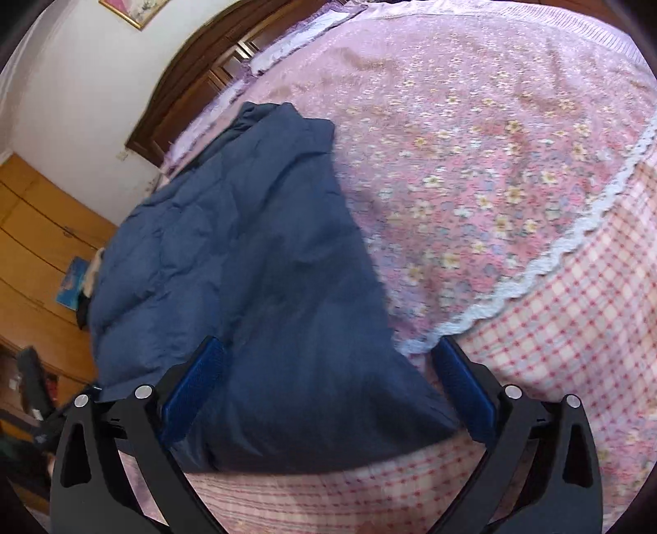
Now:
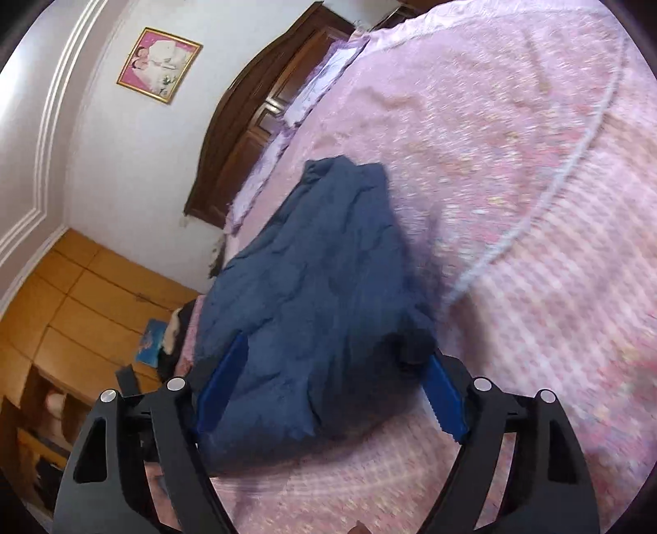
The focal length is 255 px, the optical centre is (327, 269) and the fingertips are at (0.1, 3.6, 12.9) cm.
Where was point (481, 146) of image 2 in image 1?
[467, 128]
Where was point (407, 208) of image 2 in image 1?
[346, 177]
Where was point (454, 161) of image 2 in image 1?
[426, 135]
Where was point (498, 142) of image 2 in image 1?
[492, 130]
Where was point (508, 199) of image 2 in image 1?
[495, 201]
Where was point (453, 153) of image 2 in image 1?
[427, 125]
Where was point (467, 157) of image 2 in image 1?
[446, 135]
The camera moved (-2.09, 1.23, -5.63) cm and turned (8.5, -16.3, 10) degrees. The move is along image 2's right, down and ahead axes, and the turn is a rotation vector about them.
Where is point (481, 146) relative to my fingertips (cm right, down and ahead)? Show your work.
In image 1: (467, 128)
Lens distortion: too large to triangulate
Depth by eye ≈ 17.5 cm
Right of the camera ≈ 13.5 cm
Down from the camera ≈ -10.9 cm
Offset = (right, down, depth) - fingertips = (13.5, -10.9, 17.5) - (0.1, 3.6, 12.9) = (13.4, -14.5, 4.6) cm
Is that point where the fingertips would close? no
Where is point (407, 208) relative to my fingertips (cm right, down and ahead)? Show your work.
In image 1: (346, 177)
Lens distortion: small
Without the rotation = (346, 177) rotated by (-8.5, 16.3, -10) degrees = (406, 206)
Parallax in y = 206 - 208 = -2 px, too small to triangulate
Depth by eye ≈ 23.5 cm
Right of the camera ≈ 7.8 cm
Down from the camera ≈ -5.9 cm
Offset = (right, down, depth) - fingertips = (7.8, -5.9, 23.5) - (0.1, 3.6, 12.9) = (7.7, -9.5, 10.6) cm
Is that point where the fingertips would close? no
